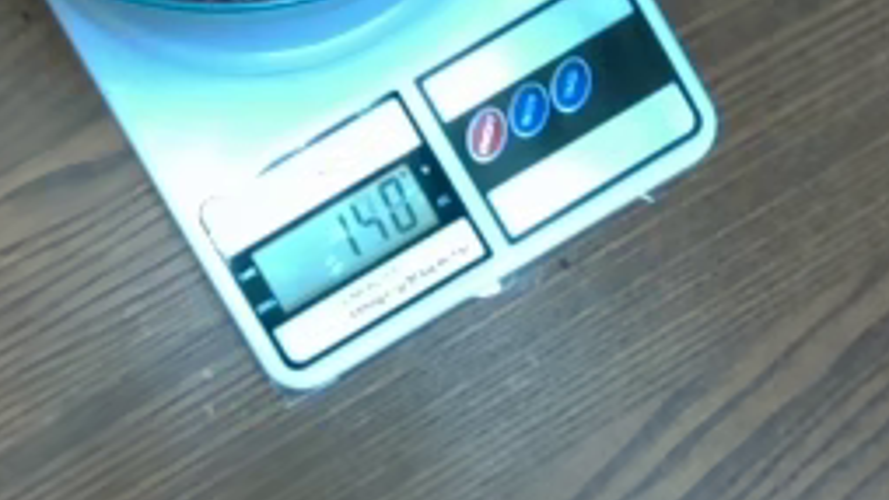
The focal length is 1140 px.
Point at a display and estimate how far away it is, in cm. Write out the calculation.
Location: (383, 218)
Opposite edges: (271, 284), (424, 192)
Span in the image = √((424 − 271)² + (284 − 192)²) = 179 px
Physical span ≈ 5.2 cm
Depth = focal length × physical span ÷ span in the image = 1140 × 5.2 ÷ 179 = 33.1 cm
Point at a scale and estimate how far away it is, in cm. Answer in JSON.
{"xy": [390, 134], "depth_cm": 33.1}
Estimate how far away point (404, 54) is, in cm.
33.2
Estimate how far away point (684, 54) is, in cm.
33.5
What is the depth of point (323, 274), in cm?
33.2
